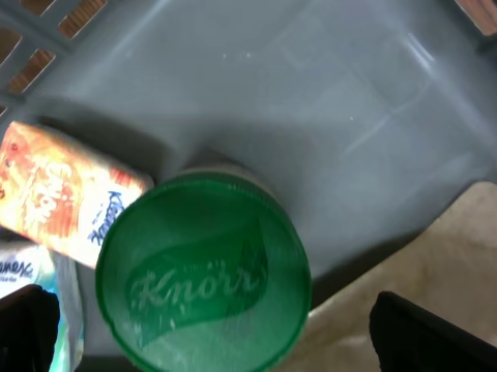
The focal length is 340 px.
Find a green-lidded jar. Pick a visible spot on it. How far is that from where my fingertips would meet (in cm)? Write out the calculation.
Where the fingertips would meet: pixel (206, 305), depth ≈ 9.5 cm
Green-lidded jar: pixel (203, 272), depth ≈ 9.9 cm
Forward = object depth - fingertip depth = 9.9 - 9.5 = 0.4 cm
Right of the fingertips ≈ -0.1 cm
Down from the fingertips ≈ -0.9 cm
Distance = √(forward² + right² + down²) = √(0.4² + (-0.1)² + (-0.9)²) = 1.0 cm
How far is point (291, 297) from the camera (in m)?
0.096
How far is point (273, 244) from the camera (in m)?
0.096
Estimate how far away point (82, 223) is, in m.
0.165
